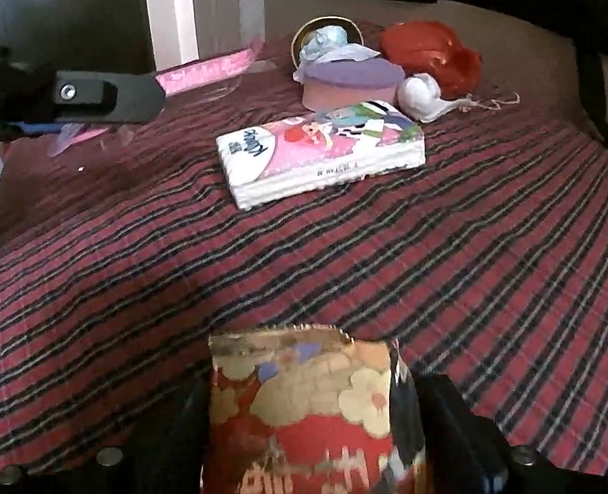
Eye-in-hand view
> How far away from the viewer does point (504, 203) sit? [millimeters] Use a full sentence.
The depth of point (504, 203) is 196mm.
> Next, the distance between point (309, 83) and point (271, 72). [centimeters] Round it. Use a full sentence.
The direct distance between point (309, 83) and point (271, 72) works out to 14cm.
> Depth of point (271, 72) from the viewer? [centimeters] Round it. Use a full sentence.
The camera sees point (271, 72) at a depth of 38cm.
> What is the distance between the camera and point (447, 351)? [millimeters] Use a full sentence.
From the lens, point (447, 351) is about 127mm away.
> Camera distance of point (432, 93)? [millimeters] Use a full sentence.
Relative to the camera, point (432, 93) sits at a depth of 251mm.
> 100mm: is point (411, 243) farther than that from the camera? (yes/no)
yes
